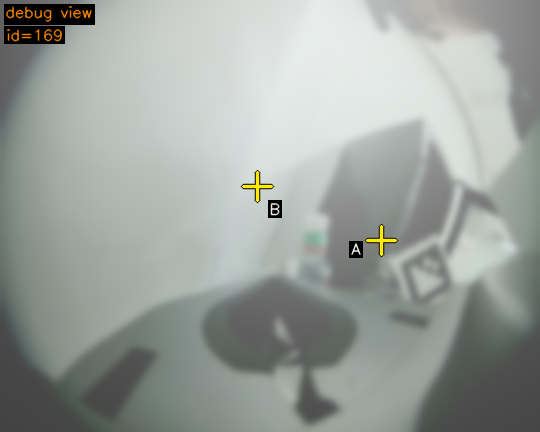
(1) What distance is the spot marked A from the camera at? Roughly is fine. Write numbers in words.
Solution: twenty-three centimetres
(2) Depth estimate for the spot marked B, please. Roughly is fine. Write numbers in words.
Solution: forty-four centimetres
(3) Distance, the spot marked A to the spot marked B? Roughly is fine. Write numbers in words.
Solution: thirty-nine centimetres
